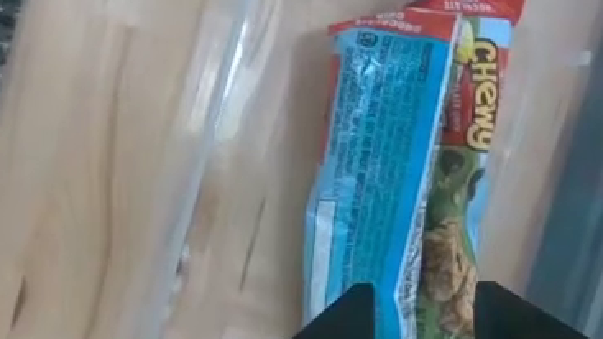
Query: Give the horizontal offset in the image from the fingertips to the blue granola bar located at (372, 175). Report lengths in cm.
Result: 1.2 centimetres left
